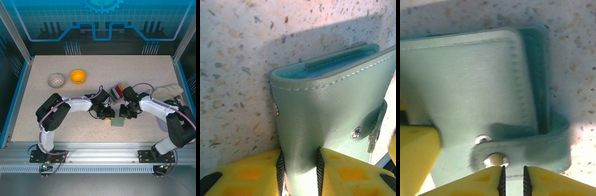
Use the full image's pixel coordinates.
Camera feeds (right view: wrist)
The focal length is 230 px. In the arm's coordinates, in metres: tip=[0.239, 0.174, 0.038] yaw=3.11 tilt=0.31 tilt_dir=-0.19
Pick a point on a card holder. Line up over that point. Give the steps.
Card holder: pixel (469, 77)
Spot straight below the gripper: (523, 158)
Gap right in the picture ≈ -0.025 m
Gap up in the picture ≈ 0.035 m
Picture right, in the arm's axes = (cos(yaw), sin(yaw)) = (cos(3.11), sin(3.11)) = (-1.000, 0.032)
Picture up, in the arm's axes = (-sin(yaw), cos(yaw)) = (-0.032, -1.000)
Move = gap right × picture right + gap up × picture up = -0.025 × (-1.000, 0.032) + 0.035 × (-0.032, -1.000) = (0.024, -0.036) m
Target = tip + move = (0.239, 0.174) + (0.024, -0.036) = (0.263, 0.138) m
Distance to move = √(0.024² + (-0.036)²) = 0.043 m
Lined up before moving (within 0.02 m)? 0.043 ≥ 0.02, so no
